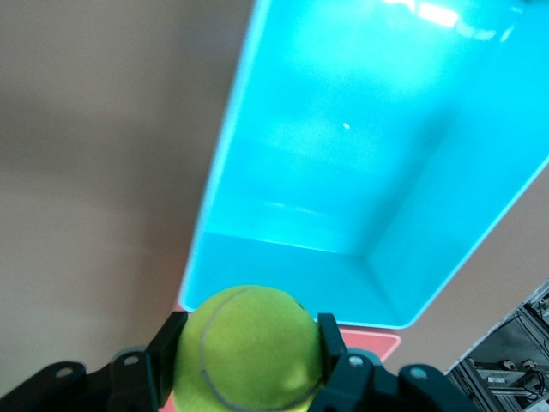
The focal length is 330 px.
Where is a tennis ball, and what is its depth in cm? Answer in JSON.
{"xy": [249, 356], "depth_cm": 11.8}
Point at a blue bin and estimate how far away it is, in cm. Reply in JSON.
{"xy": [386, 128], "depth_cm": 33.0}
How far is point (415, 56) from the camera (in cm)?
29.4
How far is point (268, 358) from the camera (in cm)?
11.8
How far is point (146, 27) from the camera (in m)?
0.246
